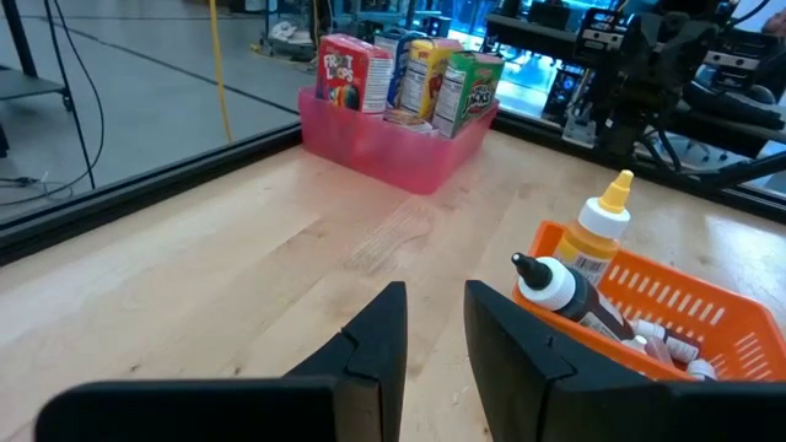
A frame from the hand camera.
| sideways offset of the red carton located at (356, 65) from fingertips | 5 cm to the left |
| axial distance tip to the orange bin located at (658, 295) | 16 cm |
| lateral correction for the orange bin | 18 cm to the right |
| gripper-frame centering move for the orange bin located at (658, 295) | 18 cm to the right, 9 cm down |
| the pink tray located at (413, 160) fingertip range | 31 cm |
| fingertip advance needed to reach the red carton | 34 cm |
